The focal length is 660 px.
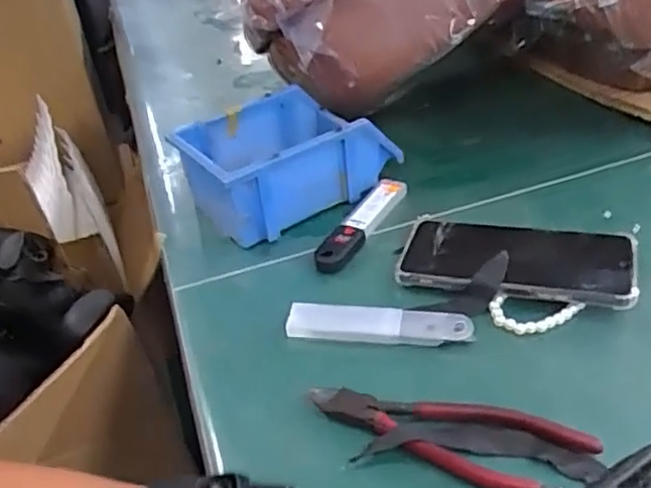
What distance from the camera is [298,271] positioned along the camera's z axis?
1.737 feet

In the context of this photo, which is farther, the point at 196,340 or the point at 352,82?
the point at 352,82

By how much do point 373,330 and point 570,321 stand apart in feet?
0.448

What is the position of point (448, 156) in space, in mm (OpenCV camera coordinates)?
(124, -88, 660)

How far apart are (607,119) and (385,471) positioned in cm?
47.4

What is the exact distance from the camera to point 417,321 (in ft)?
1.494

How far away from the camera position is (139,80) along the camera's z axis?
1.044 meters

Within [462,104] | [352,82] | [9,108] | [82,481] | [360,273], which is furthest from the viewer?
[9,108]

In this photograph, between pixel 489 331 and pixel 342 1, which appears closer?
pixel 489 331

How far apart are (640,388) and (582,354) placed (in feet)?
0.133

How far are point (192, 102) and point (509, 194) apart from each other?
1.806 feet

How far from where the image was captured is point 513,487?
1.163 ft

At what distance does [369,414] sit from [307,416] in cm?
4.2

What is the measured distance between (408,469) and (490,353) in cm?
10.8

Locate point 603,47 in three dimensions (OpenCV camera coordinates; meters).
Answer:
(0.276, -0.195, 0.651)

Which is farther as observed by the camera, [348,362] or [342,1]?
[342,1]

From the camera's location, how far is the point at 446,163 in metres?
0.650

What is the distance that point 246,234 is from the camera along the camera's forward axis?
57.4cm

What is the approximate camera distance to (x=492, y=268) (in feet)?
1.561

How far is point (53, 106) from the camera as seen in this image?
3.723 feet

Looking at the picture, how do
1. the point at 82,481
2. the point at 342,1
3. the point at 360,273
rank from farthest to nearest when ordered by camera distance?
the point at 342,1 → the point at 360,273 → the point at 82,481

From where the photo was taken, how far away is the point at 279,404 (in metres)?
0.428

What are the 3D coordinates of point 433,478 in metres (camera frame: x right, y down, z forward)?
(0.061, 0.133, 0.372)
